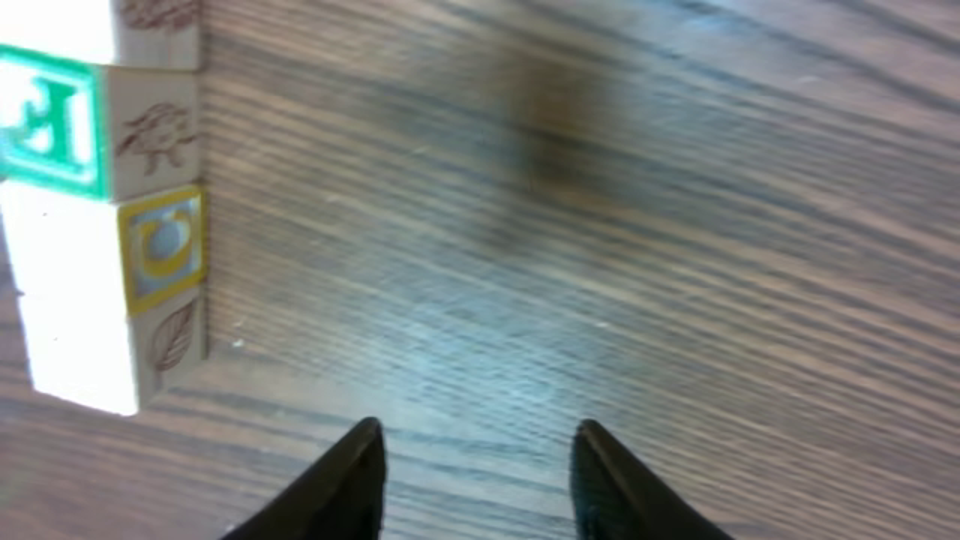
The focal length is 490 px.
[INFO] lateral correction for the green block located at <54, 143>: left 92 mm
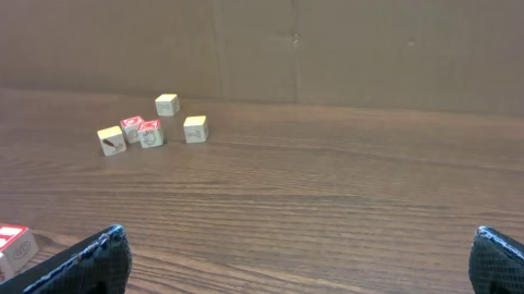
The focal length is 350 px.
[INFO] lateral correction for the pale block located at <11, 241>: left 265 mm
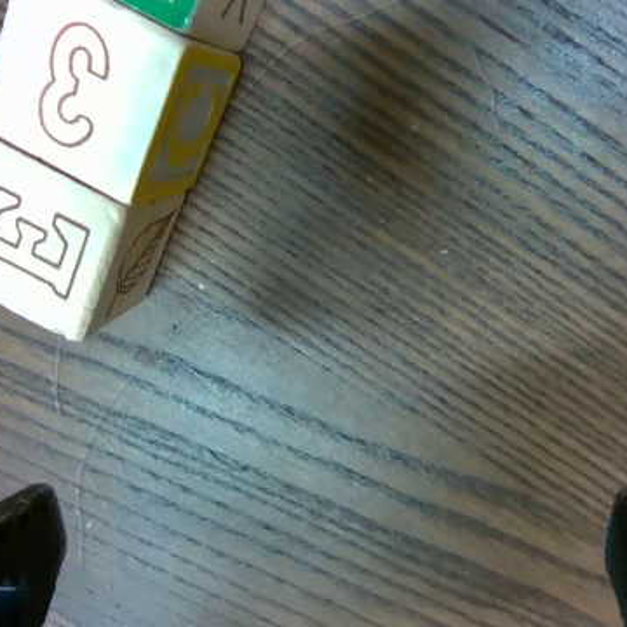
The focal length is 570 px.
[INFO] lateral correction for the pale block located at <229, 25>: left 19 mm
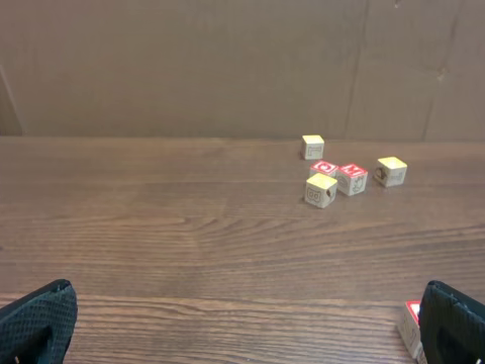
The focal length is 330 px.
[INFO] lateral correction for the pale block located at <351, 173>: right 143 mm
